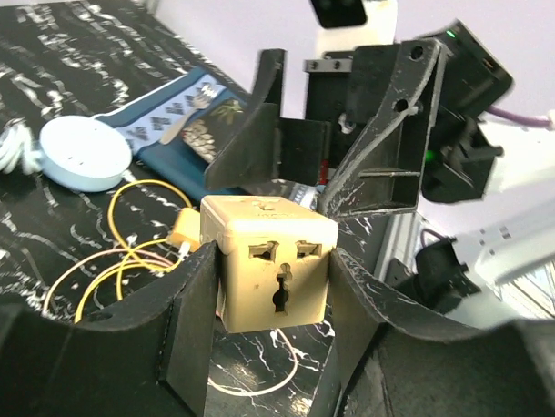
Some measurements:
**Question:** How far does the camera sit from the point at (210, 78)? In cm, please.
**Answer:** 71.4

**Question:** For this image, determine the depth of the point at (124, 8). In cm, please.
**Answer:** 72.8

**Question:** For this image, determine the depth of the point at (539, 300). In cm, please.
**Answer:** 87.5

